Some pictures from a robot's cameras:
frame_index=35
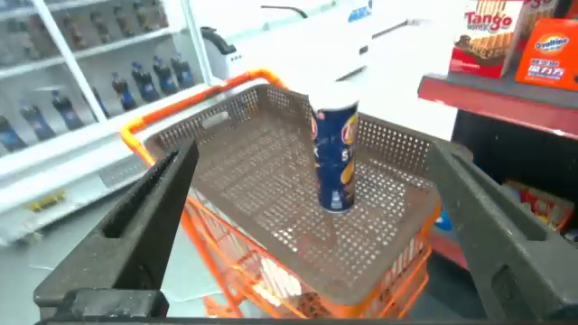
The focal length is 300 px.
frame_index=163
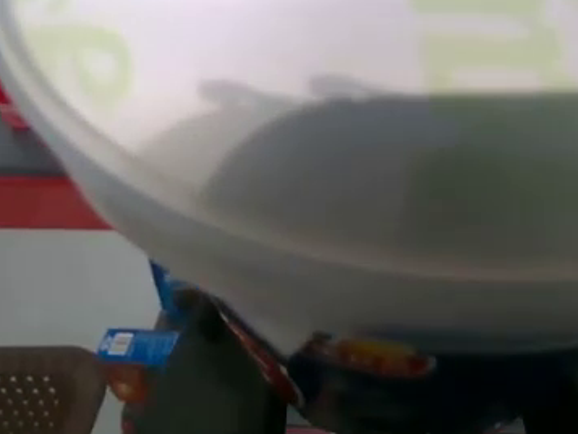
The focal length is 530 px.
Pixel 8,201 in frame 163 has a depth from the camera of 42 centimetres.
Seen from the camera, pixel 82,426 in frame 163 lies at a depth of 32 centimetres.
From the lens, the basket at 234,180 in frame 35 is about 61 centimetres away.
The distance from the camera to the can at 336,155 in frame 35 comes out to 43 centimetres.
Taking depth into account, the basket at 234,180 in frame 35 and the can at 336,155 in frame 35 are 25 centimetres apart.
